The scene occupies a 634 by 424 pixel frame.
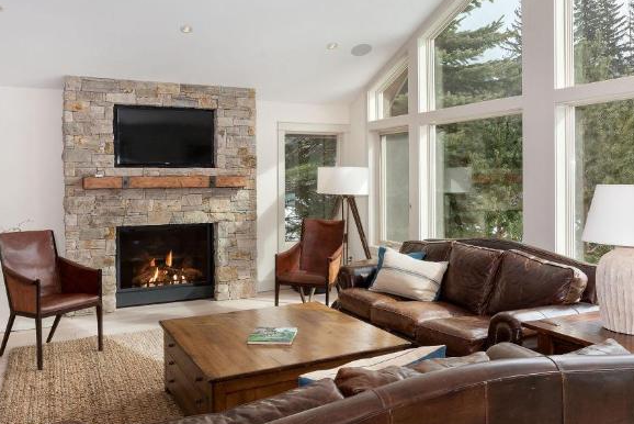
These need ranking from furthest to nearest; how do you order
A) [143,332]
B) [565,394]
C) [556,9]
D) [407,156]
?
[407,156] → [143,332] → [556,9] → [565,394]

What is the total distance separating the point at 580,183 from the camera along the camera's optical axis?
4.41 meters

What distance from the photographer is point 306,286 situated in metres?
5.65

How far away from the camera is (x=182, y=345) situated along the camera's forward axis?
322 centimetres

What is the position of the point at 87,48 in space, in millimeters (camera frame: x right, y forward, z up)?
(-2098, 5110, 1490)

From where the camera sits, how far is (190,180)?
19.7 ft

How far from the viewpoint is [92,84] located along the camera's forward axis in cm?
559

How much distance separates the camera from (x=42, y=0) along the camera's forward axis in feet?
14.3

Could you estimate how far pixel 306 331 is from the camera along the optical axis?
347cm

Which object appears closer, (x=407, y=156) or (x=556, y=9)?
(x=556, y=9)

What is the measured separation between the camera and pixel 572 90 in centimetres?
424

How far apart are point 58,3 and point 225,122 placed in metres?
2.20

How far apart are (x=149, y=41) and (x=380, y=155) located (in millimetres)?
3026

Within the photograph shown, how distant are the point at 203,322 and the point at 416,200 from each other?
10.2ft

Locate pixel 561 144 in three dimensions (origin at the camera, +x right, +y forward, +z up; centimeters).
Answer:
(187, 441, 52)

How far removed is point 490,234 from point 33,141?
4.51 meters

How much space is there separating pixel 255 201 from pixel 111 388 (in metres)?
3.08

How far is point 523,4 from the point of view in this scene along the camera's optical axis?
14.9 ft

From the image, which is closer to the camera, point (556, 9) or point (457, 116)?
point (556, 9)

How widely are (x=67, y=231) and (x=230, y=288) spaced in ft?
5.94

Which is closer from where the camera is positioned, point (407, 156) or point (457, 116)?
point (457, 116)

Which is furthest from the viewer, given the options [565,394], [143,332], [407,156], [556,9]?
[407,156]

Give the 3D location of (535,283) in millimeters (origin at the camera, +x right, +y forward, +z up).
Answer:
(1382, 3690, -447)
